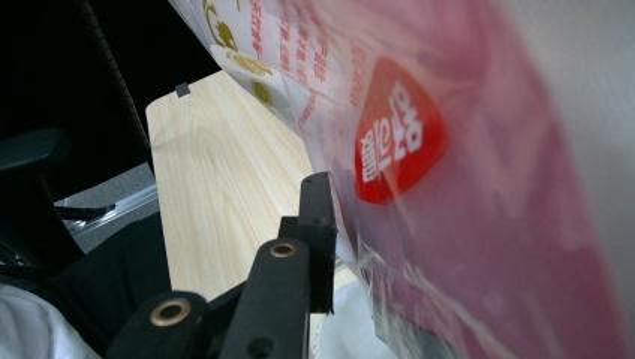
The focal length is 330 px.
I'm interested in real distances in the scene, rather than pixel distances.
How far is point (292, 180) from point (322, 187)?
0.222 metres

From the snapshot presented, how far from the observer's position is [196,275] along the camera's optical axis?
0.876ft

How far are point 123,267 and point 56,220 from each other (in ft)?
0.523

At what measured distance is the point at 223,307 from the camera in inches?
2.63

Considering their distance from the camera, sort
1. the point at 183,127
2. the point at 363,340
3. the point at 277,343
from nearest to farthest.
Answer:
the point at 277,343 → the point at 363,340 → the point at 183,127

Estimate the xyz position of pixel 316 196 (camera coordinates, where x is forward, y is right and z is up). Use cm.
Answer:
(9.4, 0.0, -0.5)

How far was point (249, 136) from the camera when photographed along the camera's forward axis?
392 millimetres

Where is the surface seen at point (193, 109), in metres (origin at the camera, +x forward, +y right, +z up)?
(0.477, -0.181, 0.102)

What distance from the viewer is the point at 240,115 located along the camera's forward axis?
43.2cm

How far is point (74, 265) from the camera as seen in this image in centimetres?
40.5

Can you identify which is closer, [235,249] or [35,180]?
[235,249]

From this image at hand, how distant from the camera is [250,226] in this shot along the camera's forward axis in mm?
290

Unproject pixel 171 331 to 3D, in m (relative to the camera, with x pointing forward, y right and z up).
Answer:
(0.052, -0.023, -0.025)

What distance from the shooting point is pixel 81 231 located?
1252 mm

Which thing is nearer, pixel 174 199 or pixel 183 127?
pixel 174 199

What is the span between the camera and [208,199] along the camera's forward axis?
329 millimetres

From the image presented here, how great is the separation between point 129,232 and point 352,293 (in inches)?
13.40

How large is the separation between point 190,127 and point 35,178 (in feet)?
0.605

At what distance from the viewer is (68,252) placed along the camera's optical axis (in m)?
0.469

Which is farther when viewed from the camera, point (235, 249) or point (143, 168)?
point (143, 168)

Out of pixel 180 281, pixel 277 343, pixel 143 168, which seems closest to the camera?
pixel 277 343

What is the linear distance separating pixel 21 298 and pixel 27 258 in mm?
171

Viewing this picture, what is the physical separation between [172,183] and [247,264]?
16.0cm
